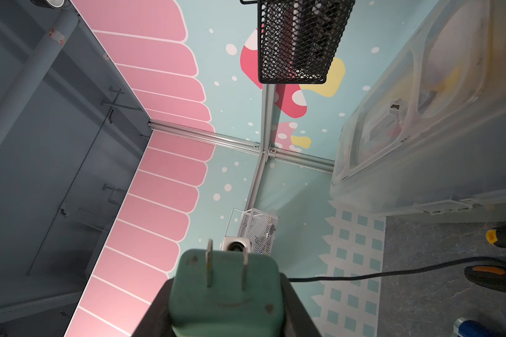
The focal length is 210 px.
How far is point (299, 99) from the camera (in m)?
0.550
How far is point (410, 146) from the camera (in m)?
0.236
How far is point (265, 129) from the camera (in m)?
0.673
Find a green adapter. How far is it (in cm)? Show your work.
Pixel: (226, 295)
Edges: (170, 292), (283, 320)
Size in the image = sqrt((283 - 170)^2 + (320 - 292)^2) = 116 px
True size ≈ 4.1 cm
Distance = focal length * true size / size in the image = 210 * 4.1 / 116 = 7.4 cm
